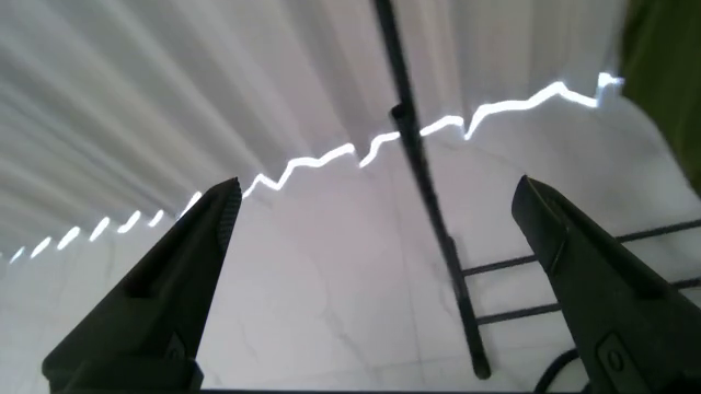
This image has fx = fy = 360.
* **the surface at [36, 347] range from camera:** 1431 millimetres
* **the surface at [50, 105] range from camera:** 1085 millimetres
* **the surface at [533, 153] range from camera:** 1175 millimetres
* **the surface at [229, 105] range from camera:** 1173 millimetres
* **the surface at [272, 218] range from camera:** 1388 millimetres
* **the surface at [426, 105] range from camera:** 1274 millimetres
